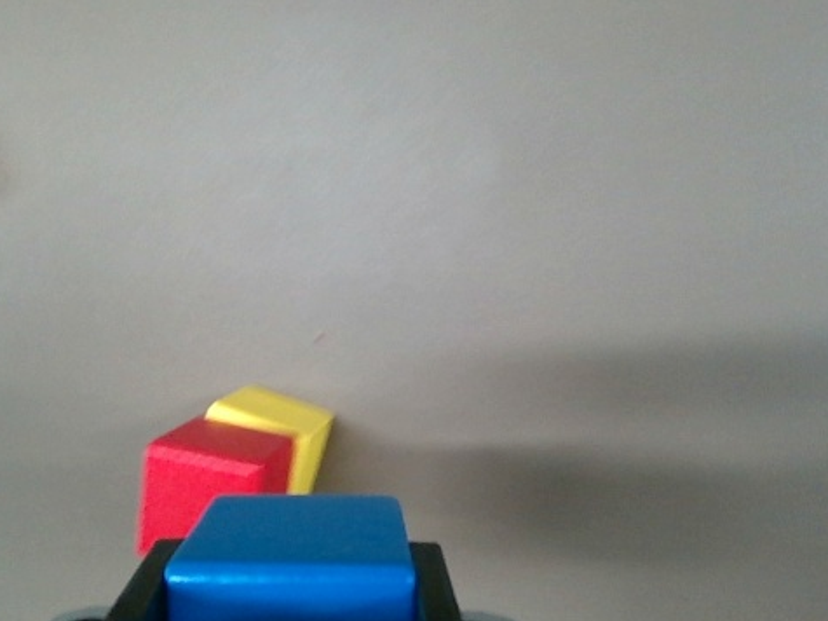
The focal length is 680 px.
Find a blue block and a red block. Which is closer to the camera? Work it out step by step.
Blue block: at (290, 588), depth ≈ 13.8 cm
Red block: at (204, 461), depth ≈ 26.7 cm
Depths: 13.8 < 26.7
Answer: blue block
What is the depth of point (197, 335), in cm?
36.1
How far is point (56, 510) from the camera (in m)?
0.394
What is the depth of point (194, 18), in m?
0.338
